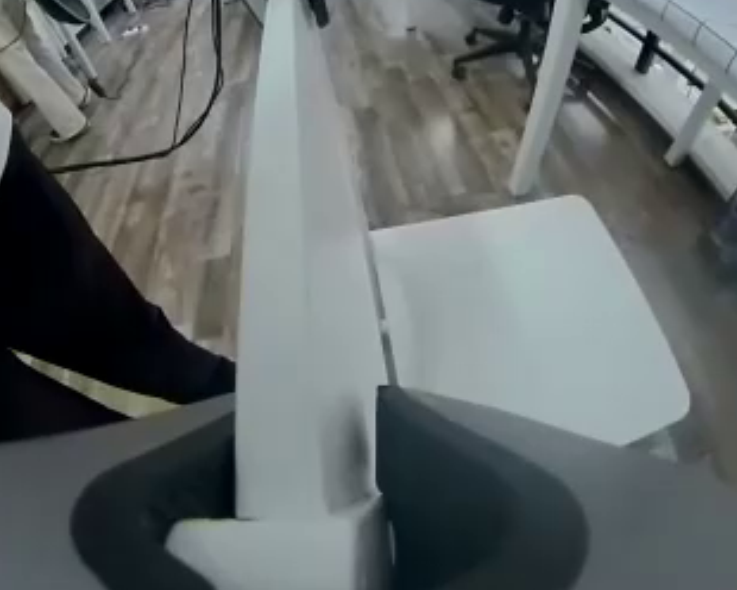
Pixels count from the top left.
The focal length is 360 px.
Input: What is the distance between the camera and the spot at pixel (86, 46)?
A: 218.2 cm B: 153.2 cm
Output: A: 218.2 cm
Input: How far does the camera sit from the spot at pixel (134, 205)?
A: 210.3 cm B: 123.7 cm
Output: B: 123.7 cm
Input: What's the depth of the spot at pixel (136, 248) in this frame?
A: 199.7 cm B: 37.3 cm C: 114.2 cm D: 65.3 cm
Output: C: 114.2 cm
Input: how far away is the spot at pixel (614, 234) from the camera in this shot
A: 29.0 cm B: 15.3 cm C: 55.0 cm D: 104.2 cm
Output: D: 104.2 cm
Input: Report the depth value at the spot at pixel (222, 231).
A: 60.8 cm B: 217.7 cm C: 115.1 cm D: 411.8 cm
Output: C: 115.1 cm
Input: Tell me the distance between the camera and the spot at pixel (654, 170).
A: 112.7 cm B: 59.7 cm
Output: A: 112.7 cm
